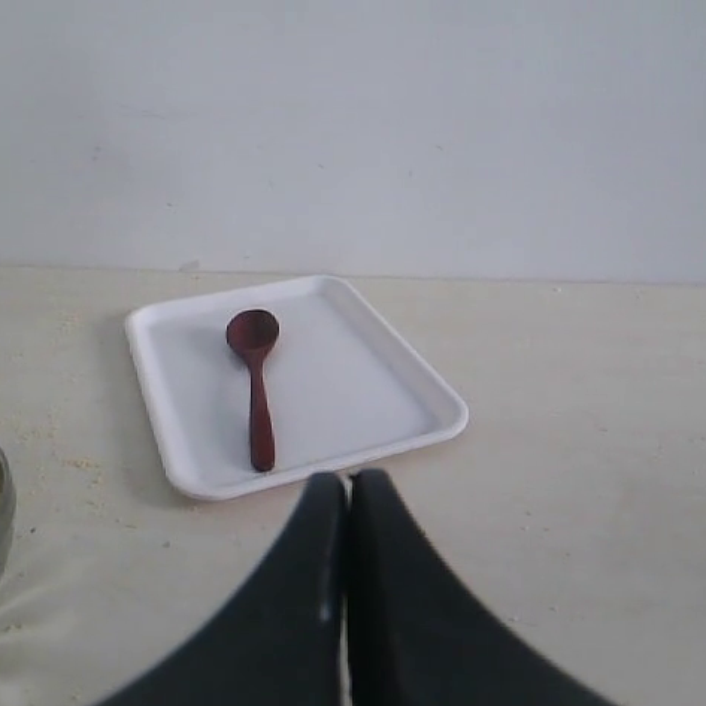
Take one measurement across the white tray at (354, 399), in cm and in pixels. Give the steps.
True size ≈ 19.5 cm
Edge pixels: (149, 412), (407, 345)
Size in the image = √((407 − 149)² + (412 − 345)²) = 267 px
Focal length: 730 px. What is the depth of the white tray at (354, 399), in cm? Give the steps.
Depth = focal length × true size / size in the image = 730 × 19.5 / 267 = 53.3 cm
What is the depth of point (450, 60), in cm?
59.3
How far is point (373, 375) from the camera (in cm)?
54.2
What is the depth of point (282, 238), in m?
0.687
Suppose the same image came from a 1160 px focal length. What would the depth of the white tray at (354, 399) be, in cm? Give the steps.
Depth = focal length × true size / size in the image = 1160 × 19.5 / 267 = 84.7 cm
